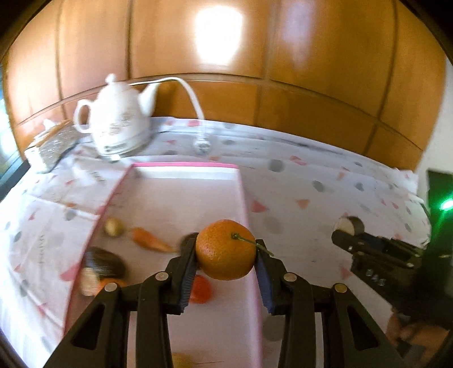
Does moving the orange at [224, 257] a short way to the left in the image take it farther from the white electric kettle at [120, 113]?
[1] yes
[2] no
2
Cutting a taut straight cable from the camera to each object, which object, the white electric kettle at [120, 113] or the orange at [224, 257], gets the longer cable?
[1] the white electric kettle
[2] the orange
1
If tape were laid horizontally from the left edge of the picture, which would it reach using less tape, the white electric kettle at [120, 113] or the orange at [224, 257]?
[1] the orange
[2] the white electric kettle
2
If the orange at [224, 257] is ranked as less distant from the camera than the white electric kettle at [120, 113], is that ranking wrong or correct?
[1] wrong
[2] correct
2
